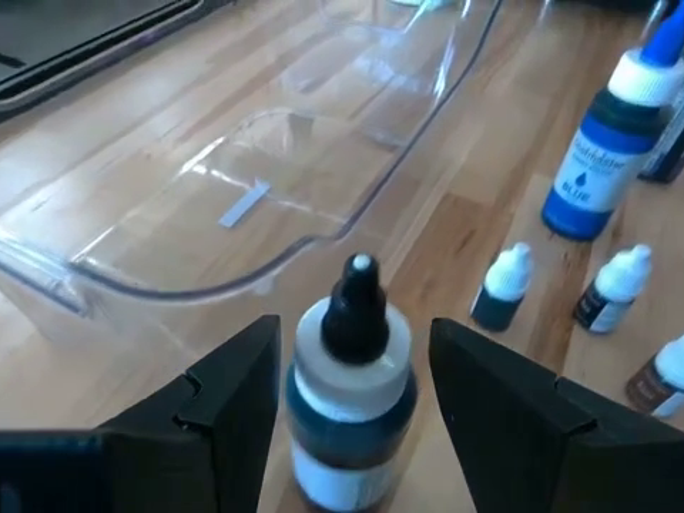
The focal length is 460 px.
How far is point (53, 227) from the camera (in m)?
0.264
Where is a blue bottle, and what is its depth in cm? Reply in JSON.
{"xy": [626, 118], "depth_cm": 21.4}
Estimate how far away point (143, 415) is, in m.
0.061
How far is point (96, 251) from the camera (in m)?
0.252
